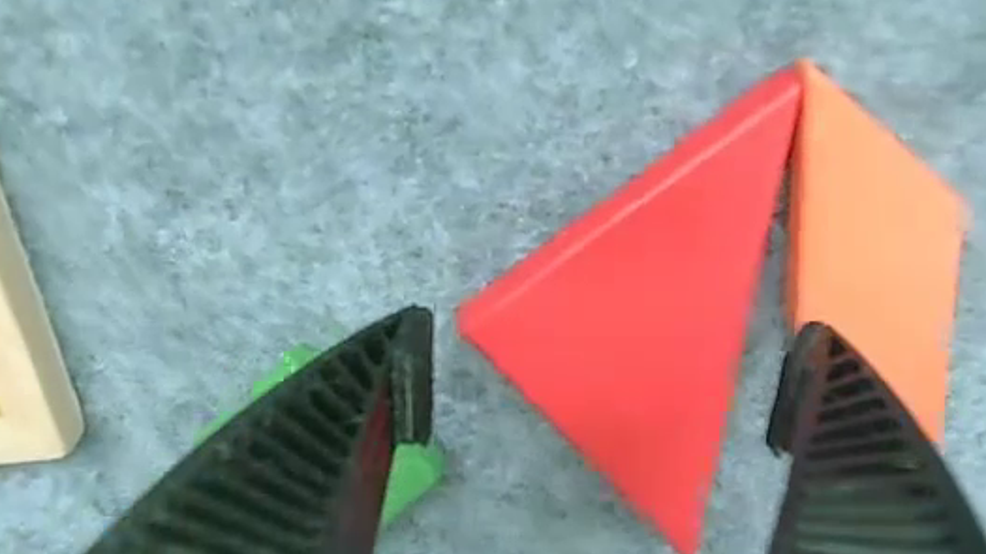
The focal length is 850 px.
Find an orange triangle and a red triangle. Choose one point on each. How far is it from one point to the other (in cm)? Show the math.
Orange triangle: at (868, 246), depth ≈ 13.5 cm
Red triangle: at (652, 307), depth ≈ 13.9 cm
Difference across the image ≈ 3.5 cm
Depth difference = 13.9 - 13.5 = 0.4 cm
Distance = √(difference across the image² + depth difference²) = √(3.5² + 0.4²) = 3.5 cm
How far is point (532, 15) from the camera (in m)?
0.132
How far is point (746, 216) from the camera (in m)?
0.133
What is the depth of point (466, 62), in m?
0.135
